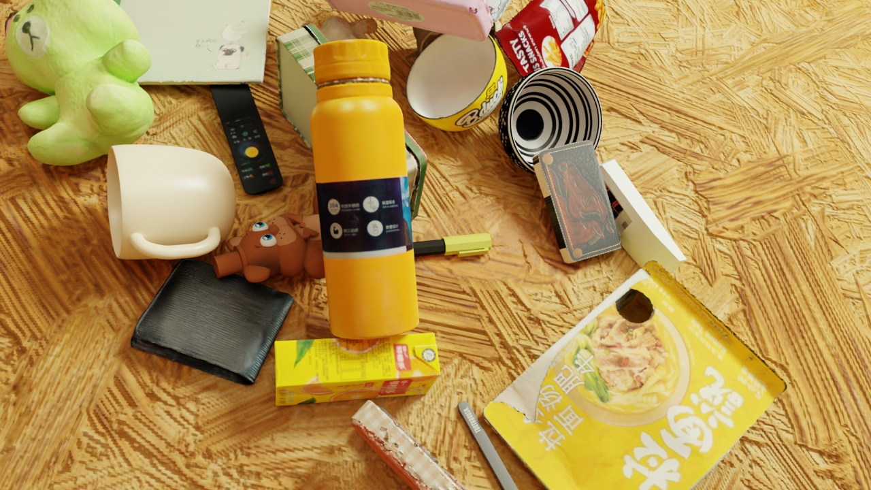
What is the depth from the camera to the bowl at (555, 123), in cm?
71.4
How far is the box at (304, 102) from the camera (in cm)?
63.0
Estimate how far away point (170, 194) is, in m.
0.501
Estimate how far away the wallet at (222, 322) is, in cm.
54.5
